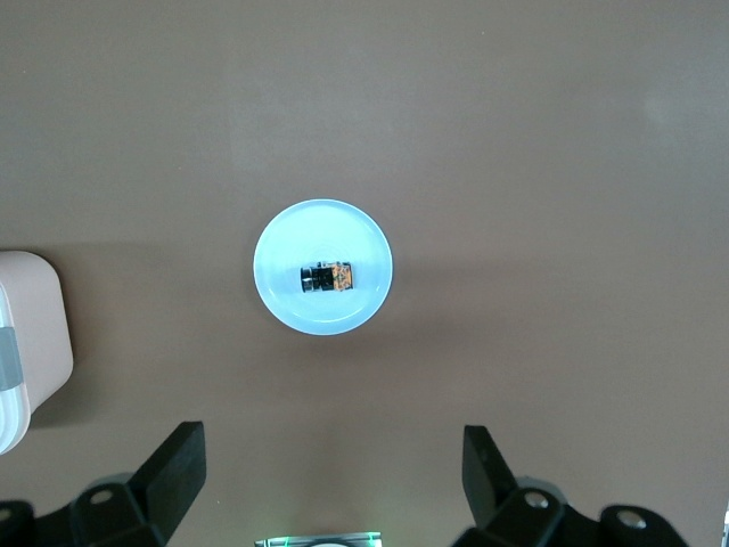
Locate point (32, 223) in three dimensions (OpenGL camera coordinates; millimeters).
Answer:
(-441, 68, -575)

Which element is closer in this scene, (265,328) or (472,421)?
(265,328)

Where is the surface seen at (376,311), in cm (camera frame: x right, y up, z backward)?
(1.2, -4.9, -60.2)

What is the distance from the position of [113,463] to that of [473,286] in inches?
23.14

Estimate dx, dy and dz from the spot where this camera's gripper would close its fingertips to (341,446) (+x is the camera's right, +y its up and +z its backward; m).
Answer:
(-0.028, -0.196, -0.496)

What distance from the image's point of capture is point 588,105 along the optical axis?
1.915ft

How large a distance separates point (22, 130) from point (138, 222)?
0.177 meters

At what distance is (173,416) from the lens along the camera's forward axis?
2.090ft

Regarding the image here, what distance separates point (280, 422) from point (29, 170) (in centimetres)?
47.5

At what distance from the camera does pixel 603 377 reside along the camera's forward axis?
660mm

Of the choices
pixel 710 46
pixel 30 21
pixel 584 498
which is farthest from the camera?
pixel 584 498

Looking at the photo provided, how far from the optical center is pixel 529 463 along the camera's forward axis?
2.238ft

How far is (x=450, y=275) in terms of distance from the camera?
0.618m

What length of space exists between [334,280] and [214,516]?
421mm

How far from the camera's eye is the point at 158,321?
0.610 meters

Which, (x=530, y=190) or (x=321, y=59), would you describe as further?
(x=530, y=190)

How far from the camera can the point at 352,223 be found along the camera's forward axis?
1.955 ft

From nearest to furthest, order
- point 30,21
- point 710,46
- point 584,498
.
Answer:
1. point 30,21
2. point 710,46
3. point 584,498

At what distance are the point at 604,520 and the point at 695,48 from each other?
0.705 metres

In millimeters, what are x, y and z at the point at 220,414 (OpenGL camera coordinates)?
(-214, -202, -640)

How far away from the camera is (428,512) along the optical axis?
69.0 centimetres

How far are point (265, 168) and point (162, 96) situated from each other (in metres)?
0.155

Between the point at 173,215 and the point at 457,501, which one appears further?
the point at 457,501

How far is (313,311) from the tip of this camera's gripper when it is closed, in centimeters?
45.7

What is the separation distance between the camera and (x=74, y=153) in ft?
1.842

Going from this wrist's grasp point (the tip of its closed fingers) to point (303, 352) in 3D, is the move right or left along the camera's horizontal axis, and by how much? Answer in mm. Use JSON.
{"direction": "left", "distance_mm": 80}

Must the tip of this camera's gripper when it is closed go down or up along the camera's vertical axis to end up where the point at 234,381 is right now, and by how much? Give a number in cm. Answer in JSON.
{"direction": "down", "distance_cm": 9.2}
